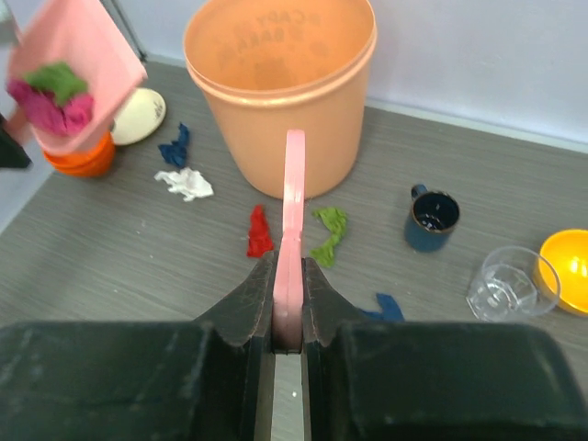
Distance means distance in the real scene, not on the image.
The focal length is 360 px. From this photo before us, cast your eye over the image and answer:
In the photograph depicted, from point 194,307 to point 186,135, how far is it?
0.33 m

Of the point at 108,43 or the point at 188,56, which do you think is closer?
the point at 108,43

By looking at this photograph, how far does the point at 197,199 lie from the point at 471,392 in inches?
24.29

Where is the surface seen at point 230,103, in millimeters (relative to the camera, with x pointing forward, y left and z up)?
(400, 73, 130)

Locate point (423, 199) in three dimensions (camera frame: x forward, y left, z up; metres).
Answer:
(0.495, -0.176, 0.028)

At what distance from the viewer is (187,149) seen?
26.57 inches

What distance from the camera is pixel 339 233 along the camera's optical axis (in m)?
0.54

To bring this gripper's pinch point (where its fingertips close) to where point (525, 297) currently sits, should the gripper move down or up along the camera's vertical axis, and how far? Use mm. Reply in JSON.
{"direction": "down", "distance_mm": 81}

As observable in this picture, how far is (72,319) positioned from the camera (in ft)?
1.76

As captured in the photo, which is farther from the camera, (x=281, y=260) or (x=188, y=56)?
(x=188, y=56)

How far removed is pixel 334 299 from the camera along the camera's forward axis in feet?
0.32

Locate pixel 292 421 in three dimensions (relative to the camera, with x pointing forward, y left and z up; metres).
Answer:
(0.440, 0.003, -0.248)

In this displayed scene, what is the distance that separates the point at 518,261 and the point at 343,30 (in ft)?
1.27

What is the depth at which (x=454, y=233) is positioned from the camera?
537 mm

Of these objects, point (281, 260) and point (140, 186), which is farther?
point (140, 186)

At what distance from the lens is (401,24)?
0.57 m

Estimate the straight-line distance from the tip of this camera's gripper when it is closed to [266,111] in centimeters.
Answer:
28.2

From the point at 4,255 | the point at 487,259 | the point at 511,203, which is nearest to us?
the point at 487,259

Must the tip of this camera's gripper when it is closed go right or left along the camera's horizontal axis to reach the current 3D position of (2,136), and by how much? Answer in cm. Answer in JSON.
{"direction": "left", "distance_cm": 26.1}

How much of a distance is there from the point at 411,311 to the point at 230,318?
454mm

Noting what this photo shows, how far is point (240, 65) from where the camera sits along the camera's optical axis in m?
0.56

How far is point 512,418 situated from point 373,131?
655 mm

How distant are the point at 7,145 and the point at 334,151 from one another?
14.33 inches

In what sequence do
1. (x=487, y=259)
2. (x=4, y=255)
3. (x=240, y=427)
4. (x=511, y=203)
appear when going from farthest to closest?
(x=4, y=255) > (x=511, y=203) > (x=487, y=259) > (x=240, y=427)

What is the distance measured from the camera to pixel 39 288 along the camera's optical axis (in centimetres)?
56.7

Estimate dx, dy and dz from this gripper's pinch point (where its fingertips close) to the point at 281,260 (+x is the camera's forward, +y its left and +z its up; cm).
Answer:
(-2.6, 0.2, 0.4)

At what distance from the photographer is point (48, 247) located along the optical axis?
60.3cm
